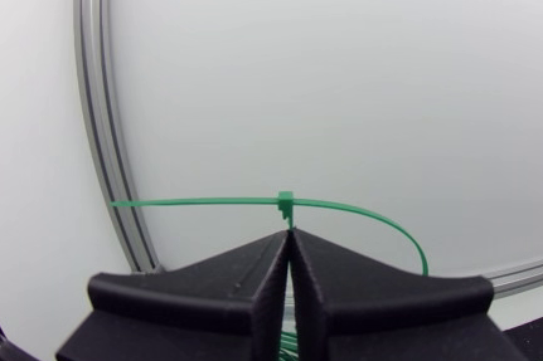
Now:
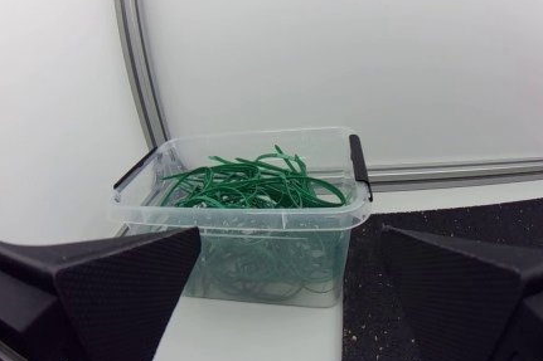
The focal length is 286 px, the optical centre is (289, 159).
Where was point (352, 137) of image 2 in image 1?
hidden
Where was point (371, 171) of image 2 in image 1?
hidden
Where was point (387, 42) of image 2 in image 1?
[434, 147]
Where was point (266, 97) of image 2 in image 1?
[271, 211]
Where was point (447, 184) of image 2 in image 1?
hidden
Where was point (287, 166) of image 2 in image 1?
hidden
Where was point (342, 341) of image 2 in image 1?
out of view
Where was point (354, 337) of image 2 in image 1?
out of view
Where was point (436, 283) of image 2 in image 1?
on the gripper
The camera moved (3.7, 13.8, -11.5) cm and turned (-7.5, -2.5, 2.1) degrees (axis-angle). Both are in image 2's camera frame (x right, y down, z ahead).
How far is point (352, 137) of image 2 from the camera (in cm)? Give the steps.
In image 1: hidden, so can't triangulate
Depth ≈ 33.4 cm
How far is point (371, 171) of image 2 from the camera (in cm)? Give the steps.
In image 1: hidden, so can't triangulate
Depth ≈ 53.5 cm
